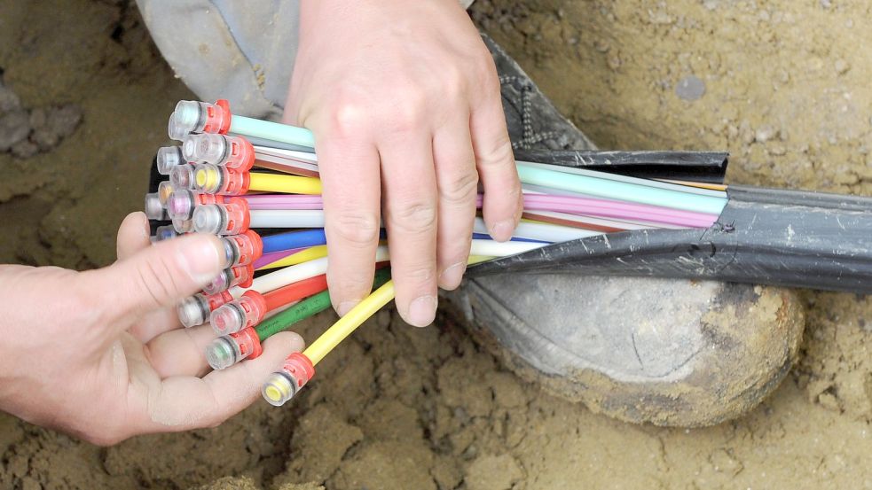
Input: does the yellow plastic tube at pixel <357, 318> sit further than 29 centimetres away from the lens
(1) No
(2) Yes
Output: 2
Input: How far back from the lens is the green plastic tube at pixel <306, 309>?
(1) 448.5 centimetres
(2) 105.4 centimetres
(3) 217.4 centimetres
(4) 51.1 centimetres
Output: 4
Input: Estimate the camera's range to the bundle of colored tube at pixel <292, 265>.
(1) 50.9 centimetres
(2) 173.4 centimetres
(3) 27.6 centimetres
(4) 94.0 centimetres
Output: 1
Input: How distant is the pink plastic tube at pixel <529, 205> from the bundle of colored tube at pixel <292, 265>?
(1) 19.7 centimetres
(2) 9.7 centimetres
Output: 2
